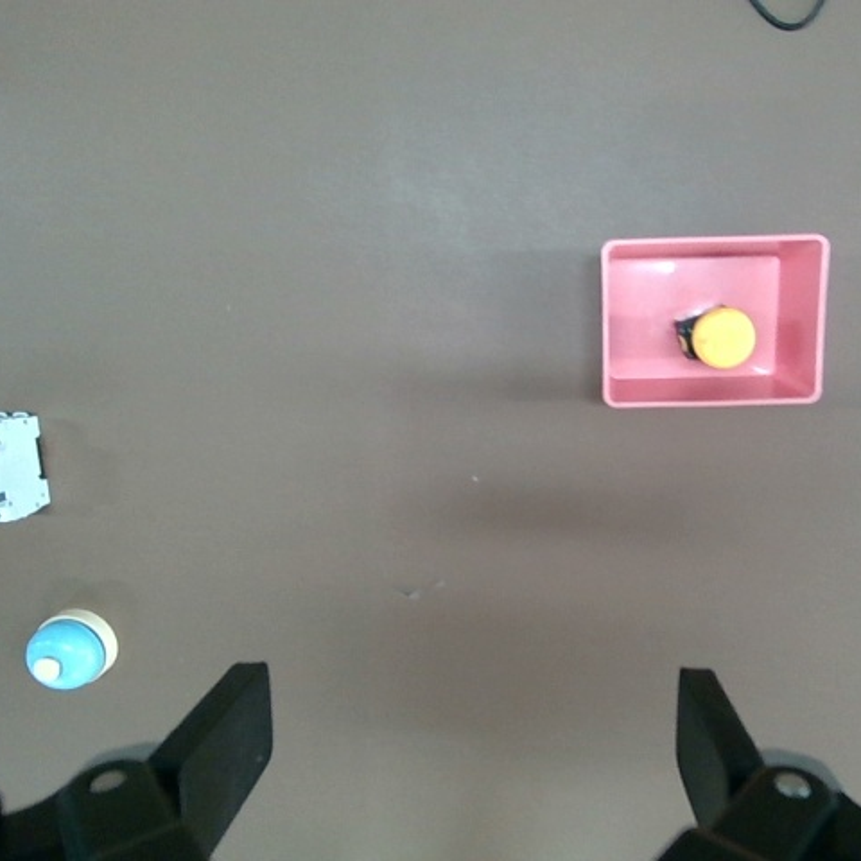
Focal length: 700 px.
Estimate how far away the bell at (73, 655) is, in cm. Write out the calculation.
Real size: about 6.3 cm
Endpoints: (47, 619), (93, 681)
Apparent size = sqrt((93 - 47)^2 + (681 - 619)^2) = 77 px
Distance = focal length * real size / apparent size = 700 * 6.3 / 77 = 57.3 cm
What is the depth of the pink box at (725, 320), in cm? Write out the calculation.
Real size: about 15.3 cm
Endpoints: (604, 323), (824, 319)
Apparent size = sqrt((824 - 604)^2 + (323 - 319)^2) = 220 px
Distance = focal length * real size / apparent size = 700 * 15.3 / 220 = 48.7 cm
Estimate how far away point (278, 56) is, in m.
0.488
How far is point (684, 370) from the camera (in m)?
0.526
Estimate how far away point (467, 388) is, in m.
0.535
